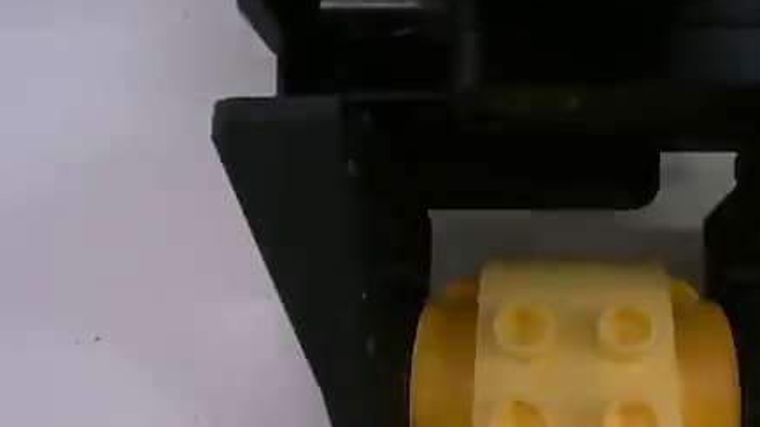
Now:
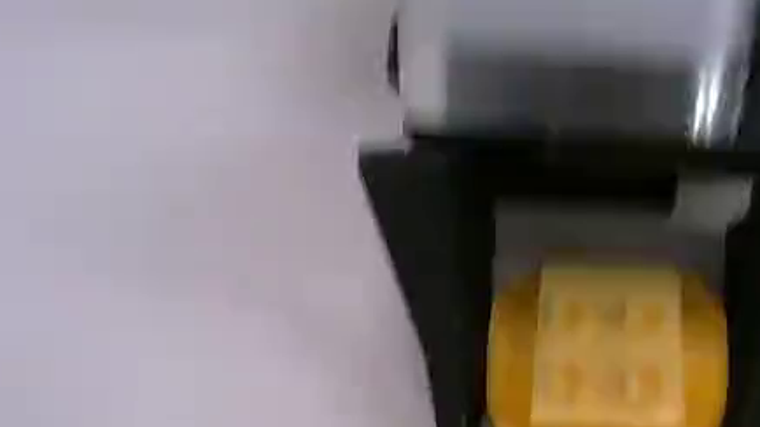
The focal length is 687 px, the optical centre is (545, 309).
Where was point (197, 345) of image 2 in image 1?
[25, 404]
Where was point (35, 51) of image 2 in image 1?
out of view
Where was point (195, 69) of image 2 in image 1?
[46, 62]
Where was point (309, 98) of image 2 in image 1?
[188, 92]
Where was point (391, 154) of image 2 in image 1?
[241, 112]
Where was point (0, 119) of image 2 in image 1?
out of view
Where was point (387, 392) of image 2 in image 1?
out of view
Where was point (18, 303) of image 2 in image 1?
out of view
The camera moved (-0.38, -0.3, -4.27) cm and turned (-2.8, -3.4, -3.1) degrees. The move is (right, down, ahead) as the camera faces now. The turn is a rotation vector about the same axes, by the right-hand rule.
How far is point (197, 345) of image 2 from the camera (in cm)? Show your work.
Same point in image 1: (25, 404)
Lens distortion: too large to triangulate
Depth by eye ≈ 19.7 cm
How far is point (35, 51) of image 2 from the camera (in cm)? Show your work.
Same point in image 1: out of view, so can't triangulate
Depth by eye ≈ 25.6 cm
